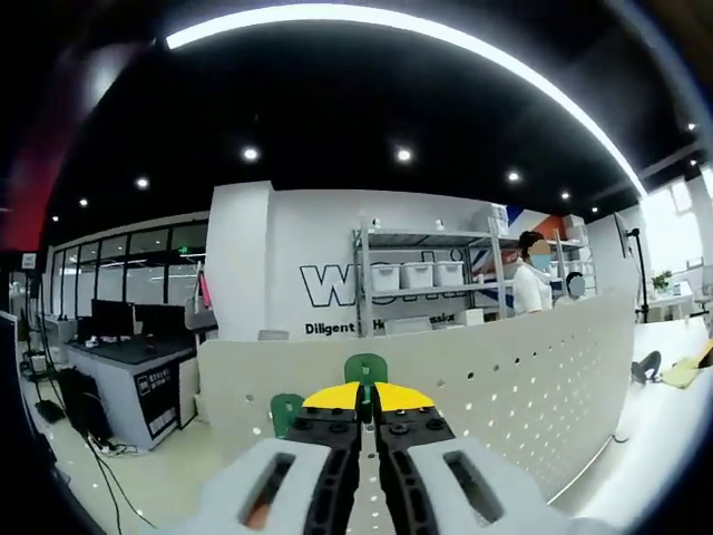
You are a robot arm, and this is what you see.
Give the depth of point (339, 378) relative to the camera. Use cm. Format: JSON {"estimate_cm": 14}
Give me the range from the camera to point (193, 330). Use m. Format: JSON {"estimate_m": 1.73}
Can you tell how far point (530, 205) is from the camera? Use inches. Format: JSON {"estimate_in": 137}
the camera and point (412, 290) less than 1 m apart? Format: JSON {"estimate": false}
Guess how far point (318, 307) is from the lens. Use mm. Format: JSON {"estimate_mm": 2542}
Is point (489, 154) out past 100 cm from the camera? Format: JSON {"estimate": true}
